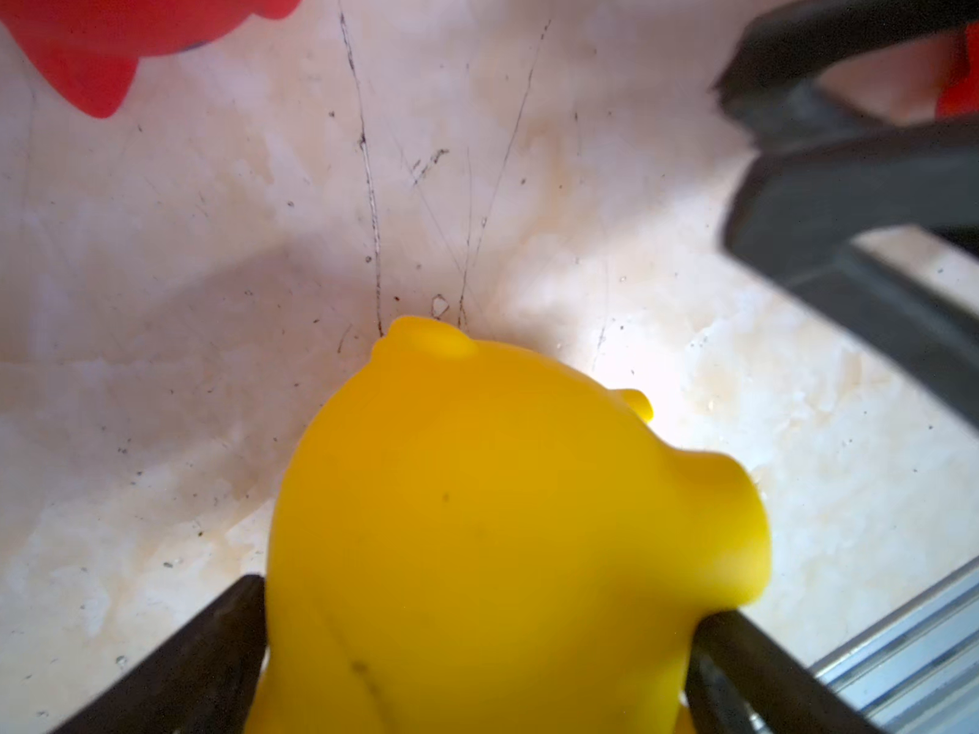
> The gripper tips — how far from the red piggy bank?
Roughly 13.6 cm.
